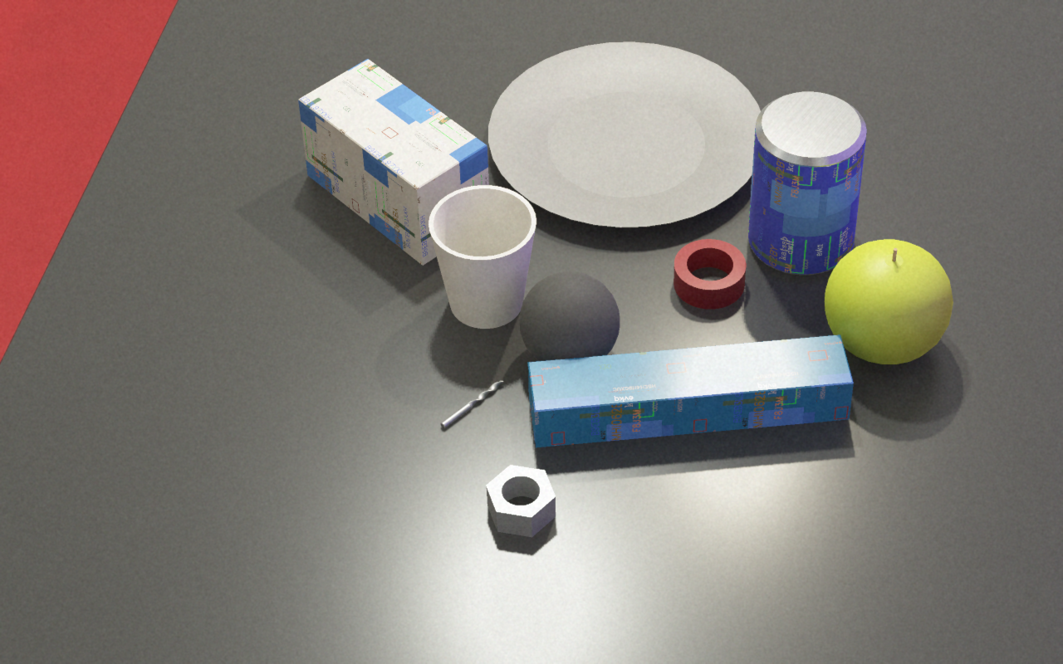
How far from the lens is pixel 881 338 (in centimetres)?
149.2

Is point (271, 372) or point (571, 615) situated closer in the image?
point (571, 615)

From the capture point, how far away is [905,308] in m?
1.484

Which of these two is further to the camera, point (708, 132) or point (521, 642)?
point (708, 132)

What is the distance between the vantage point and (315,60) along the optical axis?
5.797 feet

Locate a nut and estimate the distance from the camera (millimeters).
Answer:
[516, 487], 1461 millimeters

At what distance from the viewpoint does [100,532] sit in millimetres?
1455

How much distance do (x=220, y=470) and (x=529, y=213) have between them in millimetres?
265

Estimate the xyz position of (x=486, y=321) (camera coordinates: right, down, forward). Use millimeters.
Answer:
(-31, -7, 1562)

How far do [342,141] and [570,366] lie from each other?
0.809 ft

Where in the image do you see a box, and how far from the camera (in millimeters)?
[388,153], 1582 millimeters

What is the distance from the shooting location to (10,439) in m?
1.510

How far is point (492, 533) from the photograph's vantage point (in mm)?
1448

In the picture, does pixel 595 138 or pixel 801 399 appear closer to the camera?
pixel 801 399

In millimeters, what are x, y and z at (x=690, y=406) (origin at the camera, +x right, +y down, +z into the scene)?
(102, 48, 1480)

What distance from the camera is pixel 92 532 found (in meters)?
1.455

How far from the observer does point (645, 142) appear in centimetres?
168.9

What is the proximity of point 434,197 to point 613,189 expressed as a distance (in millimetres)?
147

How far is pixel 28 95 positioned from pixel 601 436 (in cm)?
157.1
